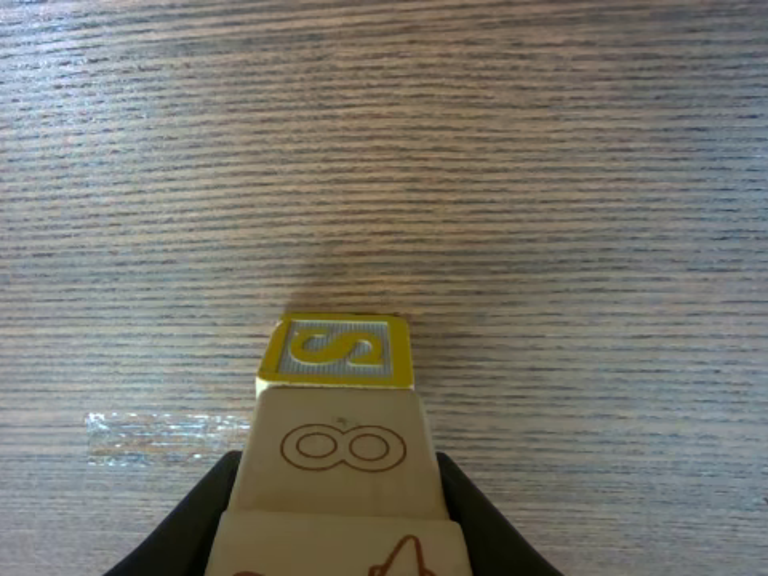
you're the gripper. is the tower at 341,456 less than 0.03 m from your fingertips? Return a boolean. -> True
